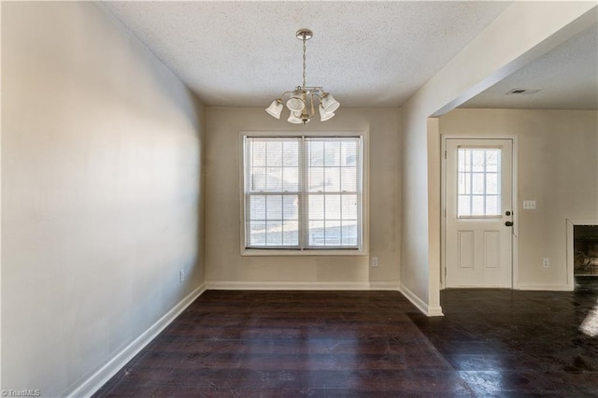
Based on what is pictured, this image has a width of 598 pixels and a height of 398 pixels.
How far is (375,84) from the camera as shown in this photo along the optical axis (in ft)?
10.1

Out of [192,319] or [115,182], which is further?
[192,319]

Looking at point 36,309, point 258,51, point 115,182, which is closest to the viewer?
point 36,309

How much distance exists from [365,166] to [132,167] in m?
2.81

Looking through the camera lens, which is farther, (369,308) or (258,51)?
(369,308)

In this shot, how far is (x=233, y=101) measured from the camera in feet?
12.0

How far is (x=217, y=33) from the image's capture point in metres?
2.10

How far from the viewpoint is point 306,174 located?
12.9 ft

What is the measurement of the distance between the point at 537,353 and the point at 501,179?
93.3 inches

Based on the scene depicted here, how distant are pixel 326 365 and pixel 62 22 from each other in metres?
2.74

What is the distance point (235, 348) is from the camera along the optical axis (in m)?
2.34

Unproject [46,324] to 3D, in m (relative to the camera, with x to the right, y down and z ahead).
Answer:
(-1.32, 0.66, 1.45)

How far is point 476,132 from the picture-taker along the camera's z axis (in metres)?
3.83

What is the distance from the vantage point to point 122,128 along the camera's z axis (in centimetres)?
206

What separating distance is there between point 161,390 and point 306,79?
290 centimetres

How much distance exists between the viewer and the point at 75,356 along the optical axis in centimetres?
165

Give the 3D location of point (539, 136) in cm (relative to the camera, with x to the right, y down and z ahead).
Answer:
(332, -86, 385)

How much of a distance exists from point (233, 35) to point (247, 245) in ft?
8.65

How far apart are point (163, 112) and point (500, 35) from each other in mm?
2766

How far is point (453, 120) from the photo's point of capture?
3.85m

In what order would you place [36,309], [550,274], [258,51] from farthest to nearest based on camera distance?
[550,274] > [258,51] > [36,309]

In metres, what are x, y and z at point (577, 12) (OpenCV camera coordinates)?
(1.34, -0.89, 1.33)

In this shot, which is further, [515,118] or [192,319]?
[515,118]
